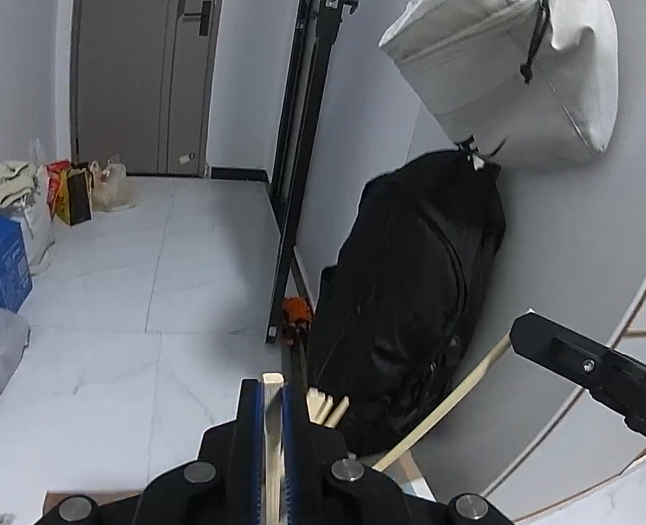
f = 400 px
Operator: How far is the black backpack at column 407, row 308 beyond the hanging pale bag at column 510, row 55 as seen from the camera? In centimetres, please. Format: JSON
Robot: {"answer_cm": 19}
Operator: closest to cam between pixel column 149, row 10 and pixel column 49, row 270? Format: JSON
Robot: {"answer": "pixel column 49, row 270"}
Operator: Need depth of pixel column 265, row 145 from the camera. In centimetres, please. Format: JSON
Robot: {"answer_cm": 239}
Operator: When you look at this picture and think about how far things are from the camera, which would you say is nearer, pixel column 127, row 109 or pixel column 118, row 391? Format: JSON
Robot: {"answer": "pixel column 118, row 391"}
Operator: the depth at pixel column 198, row 58? In centimetres, please. Format: JSON
Robot: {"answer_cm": 201}
